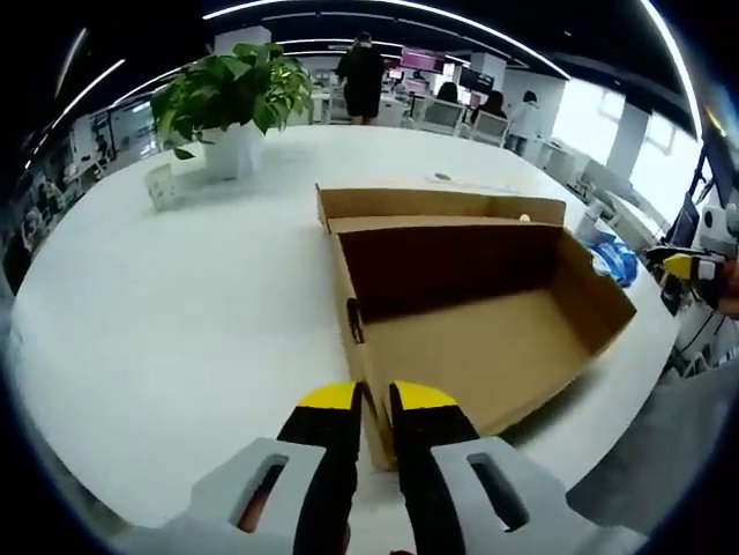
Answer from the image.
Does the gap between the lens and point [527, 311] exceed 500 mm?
no
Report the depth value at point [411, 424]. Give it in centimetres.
approximately 7.5 cm
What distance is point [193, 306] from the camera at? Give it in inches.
approximately 8.2 in
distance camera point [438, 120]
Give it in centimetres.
approximately 211.0 cm
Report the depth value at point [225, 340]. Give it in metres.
approximately 0.191 m
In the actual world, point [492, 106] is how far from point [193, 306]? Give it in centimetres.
approximately 342.8 cm
